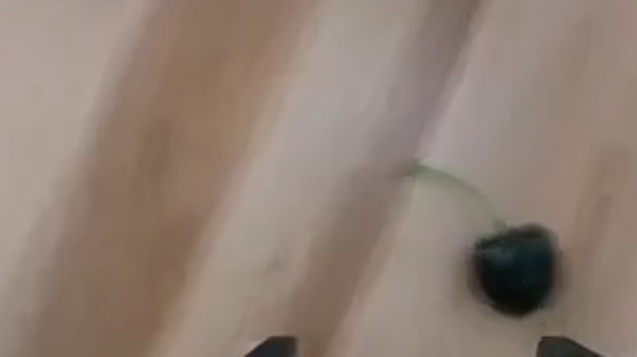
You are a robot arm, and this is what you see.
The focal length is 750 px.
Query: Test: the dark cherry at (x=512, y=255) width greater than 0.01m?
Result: yes
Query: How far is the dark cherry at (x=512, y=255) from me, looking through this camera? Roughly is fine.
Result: around 20cm
